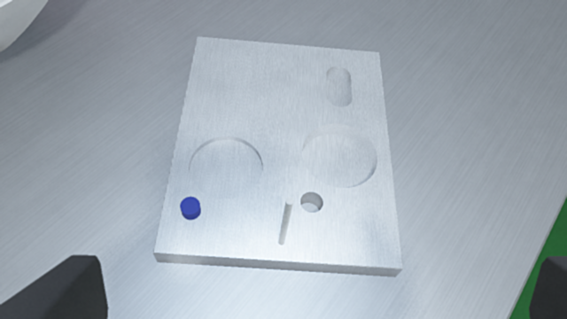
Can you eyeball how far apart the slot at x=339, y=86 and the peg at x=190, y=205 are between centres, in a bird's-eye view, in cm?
15.0
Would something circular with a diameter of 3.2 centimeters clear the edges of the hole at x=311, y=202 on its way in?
Nope
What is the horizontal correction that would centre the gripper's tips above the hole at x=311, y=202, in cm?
10.3
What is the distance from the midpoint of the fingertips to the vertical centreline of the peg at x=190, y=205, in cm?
10.6
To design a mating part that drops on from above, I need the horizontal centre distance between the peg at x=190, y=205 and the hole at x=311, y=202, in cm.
7.7
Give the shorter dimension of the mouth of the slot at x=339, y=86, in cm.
2.0
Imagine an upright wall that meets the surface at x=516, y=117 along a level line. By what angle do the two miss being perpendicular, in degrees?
0
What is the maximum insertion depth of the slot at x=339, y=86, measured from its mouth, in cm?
1.5
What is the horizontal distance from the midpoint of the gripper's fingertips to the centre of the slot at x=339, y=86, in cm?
20.8
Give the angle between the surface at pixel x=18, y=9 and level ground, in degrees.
60
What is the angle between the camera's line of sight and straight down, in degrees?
32
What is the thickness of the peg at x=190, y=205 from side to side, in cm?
1.2
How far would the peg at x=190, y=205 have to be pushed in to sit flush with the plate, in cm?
0.8
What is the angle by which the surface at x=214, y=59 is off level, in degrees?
0
